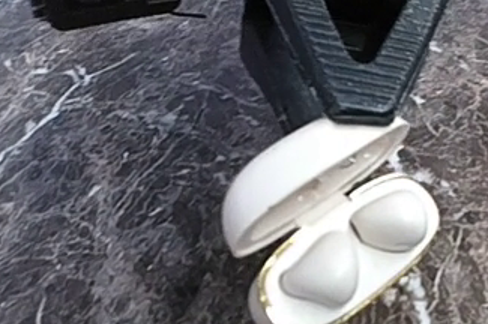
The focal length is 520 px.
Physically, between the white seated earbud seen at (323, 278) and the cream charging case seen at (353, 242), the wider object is the cream charging case.
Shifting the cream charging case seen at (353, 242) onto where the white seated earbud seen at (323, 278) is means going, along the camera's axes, 8 mm to the left, 8 mm down and 9 mm back.
